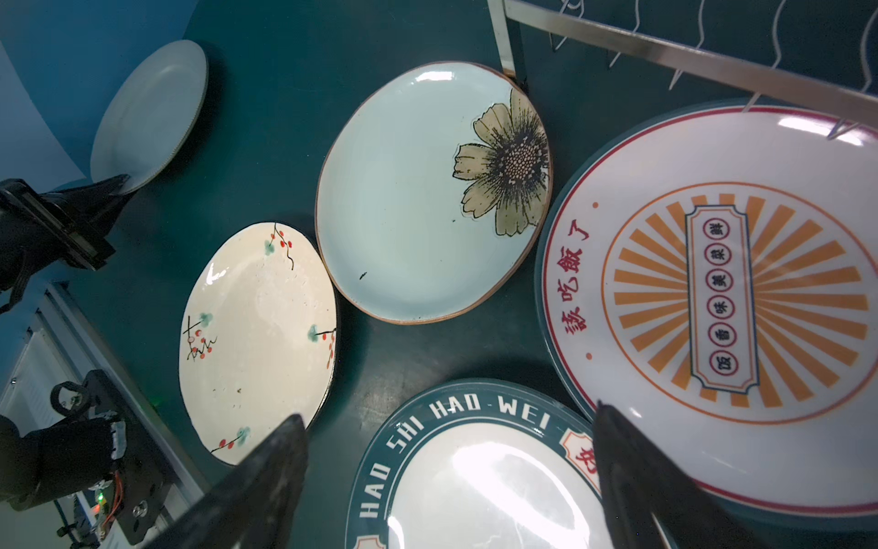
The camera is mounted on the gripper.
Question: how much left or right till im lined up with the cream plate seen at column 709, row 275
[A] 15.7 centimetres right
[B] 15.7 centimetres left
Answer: A

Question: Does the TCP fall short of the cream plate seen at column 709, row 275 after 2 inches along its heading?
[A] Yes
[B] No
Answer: A

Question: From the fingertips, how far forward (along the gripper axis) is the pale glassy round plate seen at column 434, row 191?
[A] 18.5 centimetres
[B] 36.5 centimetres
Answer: A

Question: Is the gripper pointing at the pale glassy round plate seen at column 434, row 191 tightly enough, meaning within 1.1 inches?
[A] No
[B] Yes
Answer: B

